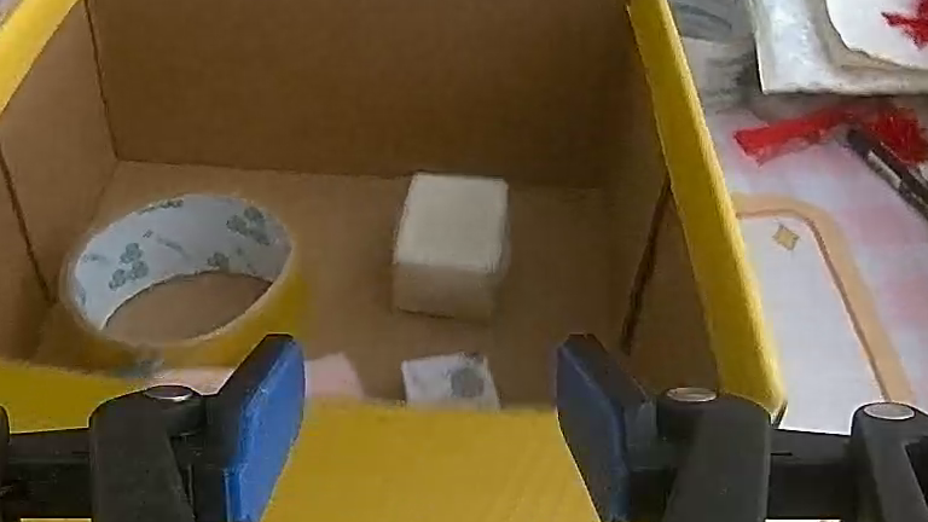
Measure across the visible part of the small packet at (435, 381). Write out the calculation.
Real span ≈ 3.1 cm
Edges: (402, 381), (494, 381)
Apparent span = 494 − 402 = 92 px
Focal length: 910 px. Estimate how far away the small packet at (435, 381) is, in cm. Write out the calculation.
Depth = focal length × real span / apparent span = 910 × 3.1 / 92 = 30.7 cm
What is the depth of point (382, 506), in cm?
19.9
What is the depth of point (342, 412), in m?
0.17
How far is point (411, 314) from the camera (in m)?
0.34
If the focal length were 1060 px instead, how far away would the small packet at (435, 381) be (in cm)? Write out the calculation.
Depth = focal length × real span / apparent span = 1060 × 3.1 / 92 = 35.7 cm
